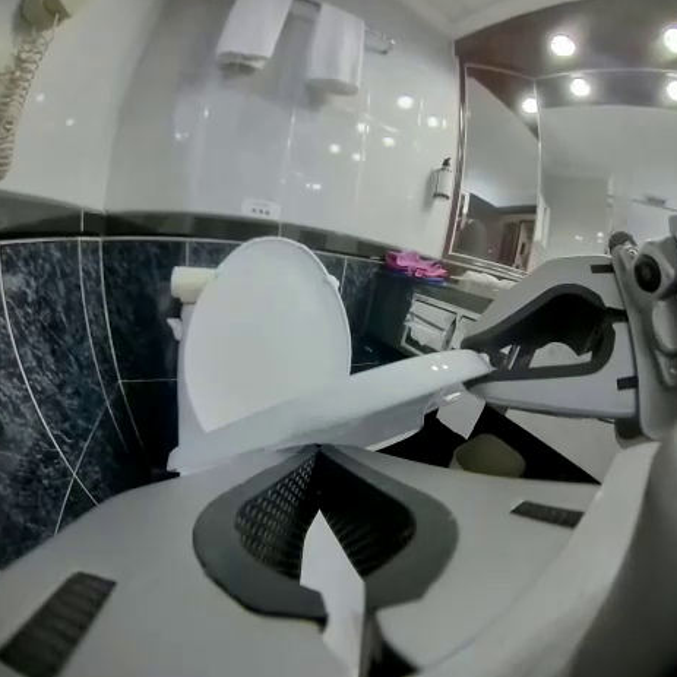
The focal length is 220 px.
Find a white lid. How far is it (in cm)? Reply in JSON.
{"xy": [266, 337], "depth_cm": 43.5}
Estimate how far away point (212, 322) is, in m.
0.38
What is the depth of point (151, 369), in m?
0.55
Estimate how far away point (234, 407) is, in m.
0.42
